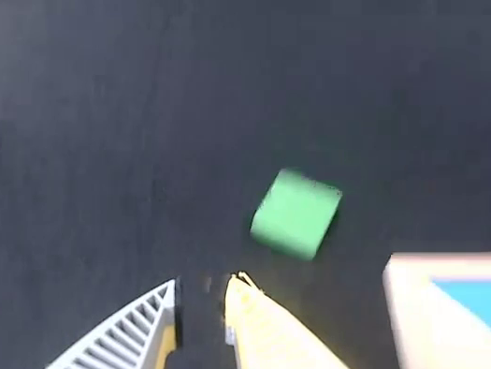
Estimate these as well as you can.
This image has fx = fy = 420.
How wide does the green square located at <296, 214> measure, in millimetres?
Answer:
Roughly 36 mm.
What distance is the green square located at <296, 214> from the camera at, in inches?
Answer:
Somewhere near 8.5 in.
